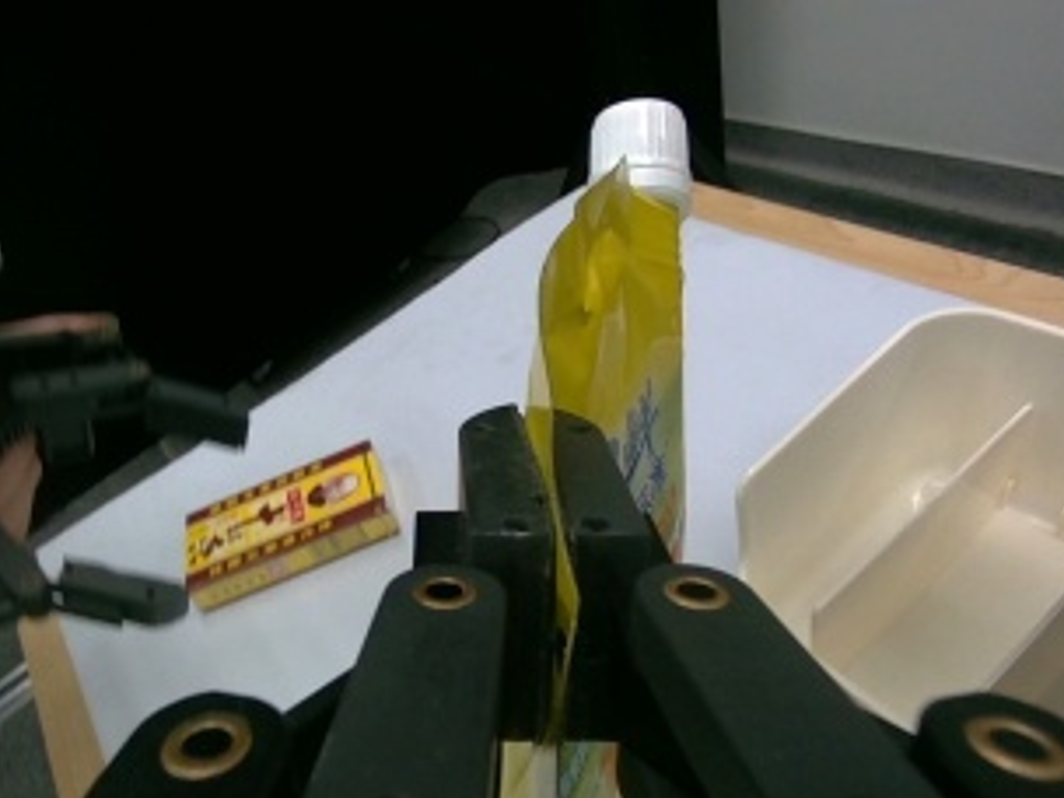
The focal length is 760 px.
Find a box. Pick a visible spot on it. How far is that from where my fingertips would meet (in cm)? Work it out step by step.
Where the fingertips would meet: at (516, 464), depth: about 11.2 cm
Box: at (316, 512), depth: about 42.0 cm
Ahead = object depth - fingertip depth = 42.0 - 11.2 = 30.8 cm
Right of the fingertips: about -8.6 cm
Down from the fingertips: about 4.5 cm
Distance = sqrt(ahead^2 + right^2 + down^2) = sqrt(30.8^2 + (-8.6)^2 + 4.5^2) = 32.3 cm
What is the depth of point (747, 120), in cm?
162.7
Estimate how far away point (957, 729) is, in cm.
5.5
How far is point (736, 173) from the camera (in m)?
1.660
